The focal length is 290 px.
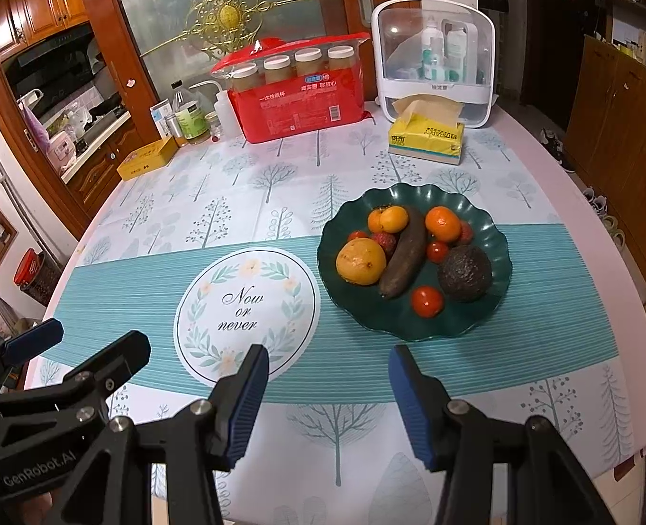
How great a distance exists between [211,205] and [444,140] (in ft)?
1.415

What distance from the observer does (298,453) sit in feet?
0.769

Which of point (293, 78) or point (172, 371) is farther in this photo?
point (293, 78)

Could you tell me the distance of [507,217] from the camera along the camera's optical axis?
0.368 metres

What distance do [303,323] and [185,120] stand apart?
0.659 m

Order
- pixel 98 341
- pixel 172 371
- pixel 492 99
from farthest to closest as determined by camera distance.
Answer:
pixel 492 99 → pixel 98 341 → pixel 172 371

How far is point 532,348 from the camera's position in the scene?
0.249 metres

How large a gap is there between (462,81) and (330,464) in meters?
0.673

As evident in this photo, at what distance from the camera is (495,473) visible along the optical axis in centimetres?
18.3

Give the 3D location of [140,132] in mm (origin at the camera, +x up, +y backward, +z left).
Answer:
(450, -773, 621)

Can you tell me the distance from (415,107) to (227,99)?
45.5 centimetres

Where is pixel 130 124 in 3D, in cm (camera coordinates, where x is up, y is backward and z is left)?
(94.7, -147.9, 130.4)

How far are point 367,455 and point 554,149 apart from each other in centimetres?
241.3

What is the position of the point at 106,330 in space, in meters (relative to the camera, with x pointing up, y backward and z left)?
(-0.106, -0.365, 0.353)

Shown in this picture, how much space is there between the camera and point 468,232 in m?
0.328

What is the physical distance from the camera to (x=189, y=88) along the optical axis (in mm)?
607

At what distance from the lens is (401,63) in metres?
0.487

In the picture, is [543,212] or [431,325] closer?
[431,325]

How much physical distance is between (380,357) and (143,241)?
18.69 inches

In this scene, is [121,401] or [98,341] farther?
[98,341]

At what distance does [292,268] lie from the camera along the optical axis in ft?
1.235

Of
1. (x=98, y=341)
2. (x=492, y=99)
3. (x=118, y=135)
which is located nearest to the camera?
(x=98, y=341)

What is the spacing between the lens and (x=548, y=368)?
0.229 metres
